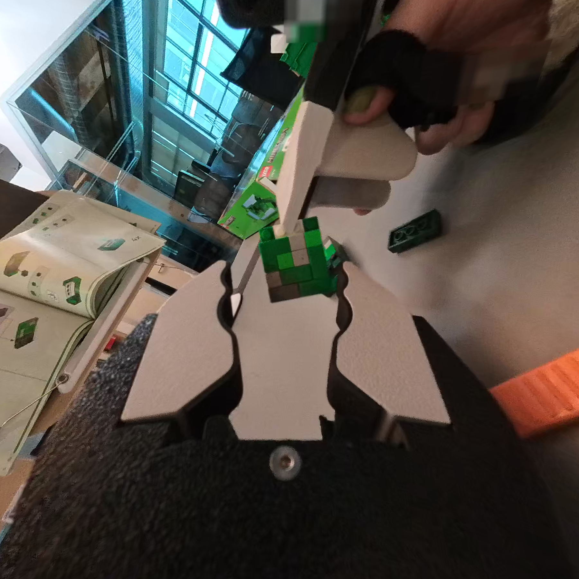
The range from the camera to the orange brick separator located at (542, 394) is 86 millimetres.
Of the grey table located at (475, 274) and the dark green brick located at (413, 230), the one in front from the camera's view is the grey table.
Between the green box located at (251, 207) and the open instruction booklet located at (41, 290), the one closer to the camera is the open instruction booklet.
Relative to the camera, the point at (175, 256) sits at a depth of 3859 millimetres.
